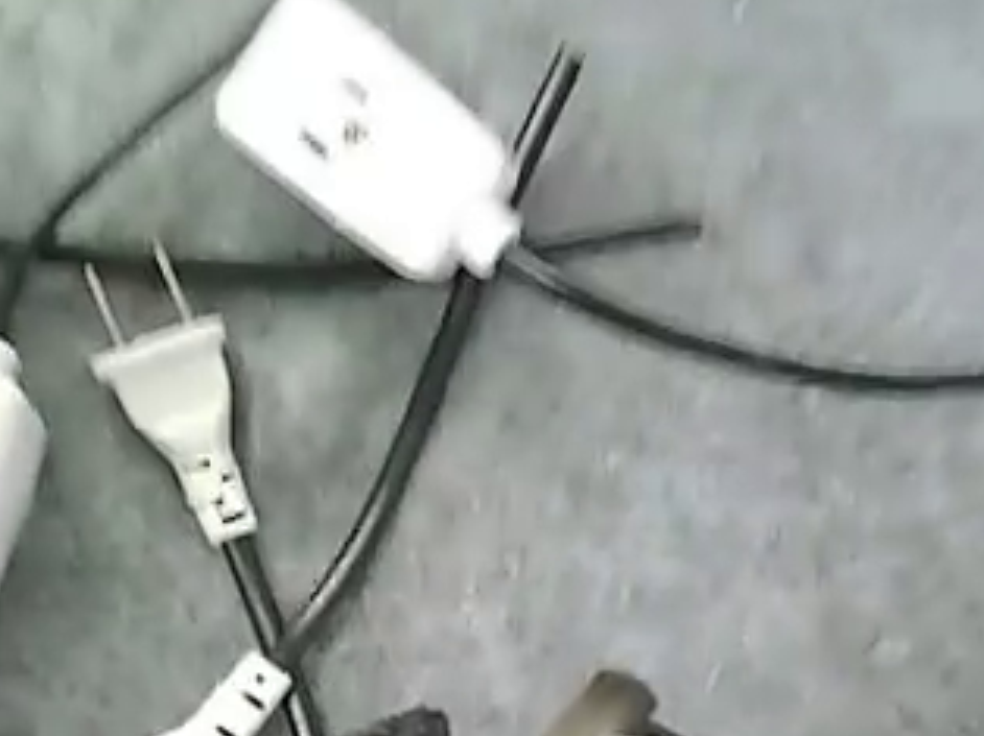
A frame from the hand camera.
**The white plug @ (324, 104) width?**
3.1 centimeters.

**How far is the white plug @ (324, 104) from me, looking through this camera?**
25.1 centimeters.

